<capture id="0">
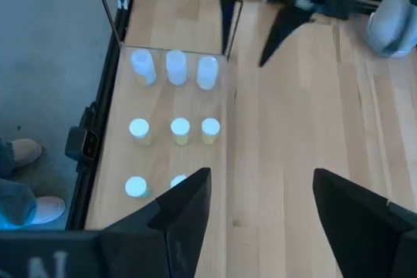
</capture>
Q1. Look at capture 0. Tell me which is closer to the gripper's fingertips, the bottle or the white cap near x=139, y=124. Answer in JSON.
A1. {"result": "white cap"}

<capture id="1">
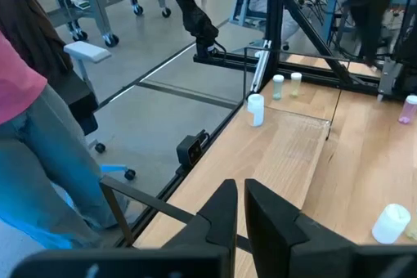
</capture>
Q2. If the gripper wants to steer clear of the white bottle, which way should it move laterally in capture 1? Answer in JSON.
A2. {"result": "left"}

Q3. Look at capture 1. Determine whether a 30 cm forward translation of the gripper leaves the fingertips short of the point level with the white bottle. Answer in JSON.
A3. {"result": true}

